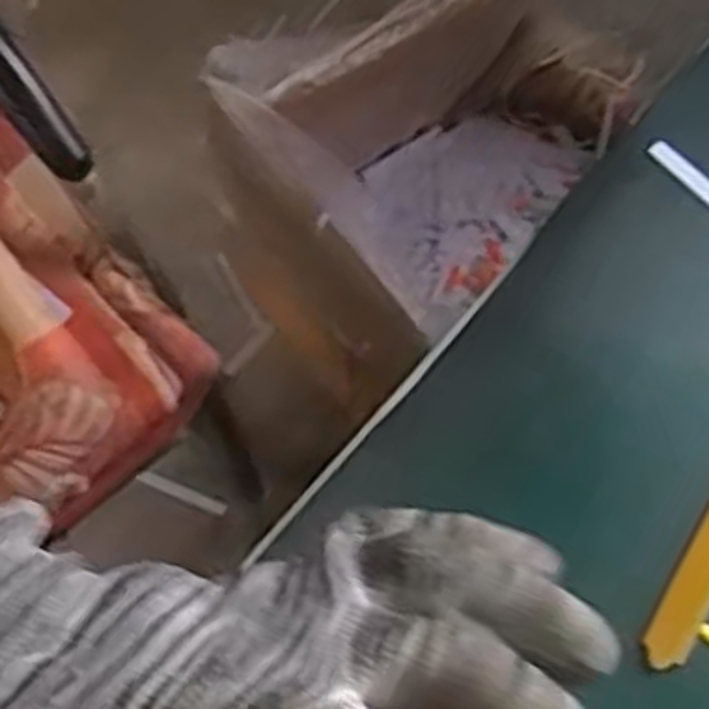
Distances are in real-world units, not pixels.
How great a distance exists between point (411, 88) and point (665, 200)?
588 mm

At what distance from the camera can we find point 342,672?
23.7 cm

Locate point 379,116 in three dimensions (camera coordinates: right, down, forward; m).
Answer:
(0.025, -0.221, 1.051)

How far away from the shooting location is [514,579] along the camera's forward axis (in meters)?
0.264

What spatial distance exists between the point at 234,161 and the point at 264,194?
0.128 ft

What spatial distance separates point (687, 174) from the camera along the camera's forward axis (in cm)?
50.4

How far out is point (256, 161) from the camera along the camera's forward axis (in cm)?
88.0

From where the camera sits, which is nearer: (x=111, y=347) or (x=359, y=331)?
(x=111, y=347)

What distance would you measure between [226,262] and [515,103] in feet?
1.229

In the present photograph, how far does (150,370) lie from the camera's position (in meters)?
0.726

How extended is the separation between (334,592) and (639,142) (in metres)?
0.325

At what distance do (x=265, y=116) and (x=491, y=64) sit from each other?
13.59 inches

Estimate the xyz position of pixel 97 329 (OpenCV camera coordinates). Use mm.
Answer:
(-158, -16, 728)

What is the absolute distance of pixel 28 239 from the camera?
75.7 cm

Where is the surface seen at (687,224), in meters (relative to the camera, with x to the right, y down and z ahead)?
(0.151, -0.059, 0.502)

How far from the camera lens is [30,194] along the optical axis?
772 millimetres

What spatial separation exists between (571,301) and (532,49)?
681 millimetres

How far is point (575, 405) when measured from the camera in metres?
0.473

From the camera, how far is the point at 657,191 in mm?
508
